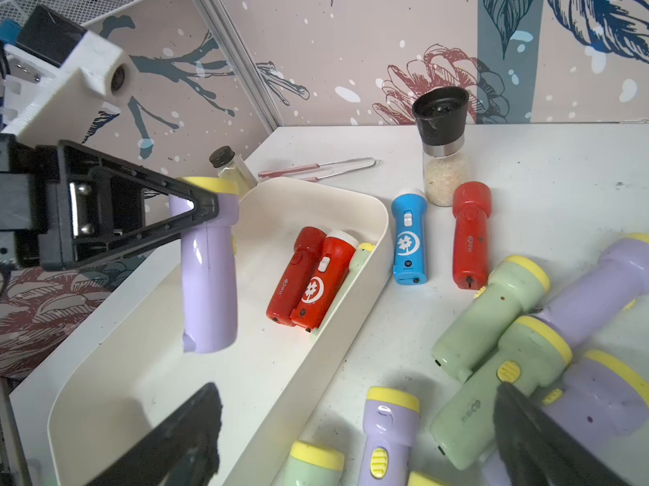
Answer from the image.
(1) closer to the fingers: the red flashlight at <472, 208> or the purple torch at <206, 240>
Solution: purple torch
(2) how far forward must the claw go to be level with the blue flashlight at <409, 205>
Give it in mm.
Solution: 269
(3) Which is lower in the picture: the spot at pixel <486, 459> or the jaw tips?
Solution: The spot at pixel <486, 459>.
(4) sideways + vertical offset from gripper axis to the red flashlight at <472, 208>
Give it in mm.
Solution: 130 right, 23 down
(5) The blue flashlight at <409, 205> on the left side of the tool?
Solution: No.
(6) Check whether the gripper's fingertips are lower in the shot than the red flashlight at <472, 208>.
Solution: Yes.
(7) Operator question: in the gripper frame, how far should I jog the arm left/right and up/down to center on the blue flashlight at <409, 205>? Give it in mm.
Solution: 64 right, 31 down
